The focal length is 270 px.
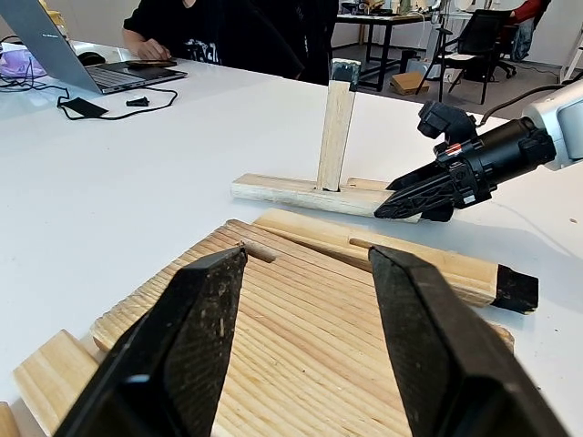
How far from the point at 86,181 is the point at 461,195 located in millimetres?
440

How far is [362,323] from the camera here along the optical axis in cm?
18.6

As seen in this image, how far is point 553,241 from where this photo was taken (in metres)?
0.282

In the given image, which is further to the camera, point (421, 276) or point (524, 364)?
point (524, 364)

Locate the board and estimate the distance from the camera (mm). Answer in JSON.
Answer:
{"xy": [292, 329], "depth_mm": 182}

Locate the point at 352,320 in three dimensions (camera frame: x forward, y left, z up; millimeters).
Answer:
(188, -37, -58)

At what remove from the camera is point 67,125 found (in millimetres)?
502

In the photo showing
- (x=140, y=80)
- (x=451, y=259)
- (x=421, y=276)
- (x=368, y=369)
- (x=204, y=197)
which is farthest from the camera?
(x=140, y=80)

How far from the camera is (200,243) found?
0.243 meters

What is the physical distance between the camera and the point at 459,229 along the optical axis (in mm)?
296

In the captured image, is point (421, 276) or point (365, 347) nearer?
point (421, 276)

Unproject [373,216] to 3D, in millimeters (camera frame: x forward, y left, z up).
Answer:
(301, -82, 21)

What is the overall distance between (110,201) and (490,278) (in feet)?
1.301

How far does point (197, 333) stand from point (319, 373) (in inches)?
4.64

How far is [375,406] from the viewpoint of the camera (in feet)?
0.483

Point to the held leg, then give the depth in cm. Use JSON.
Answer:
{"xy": [282, 190], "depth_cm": 32.1}

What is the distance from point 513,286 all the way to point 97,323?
0.987 ft

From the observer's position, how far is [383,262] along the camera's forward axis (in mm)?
87

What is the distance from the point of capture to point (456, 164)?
24.6 cm

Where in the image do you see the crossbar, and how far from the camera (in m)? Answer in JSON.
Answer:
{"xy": [336, 127], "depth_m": 0.283}
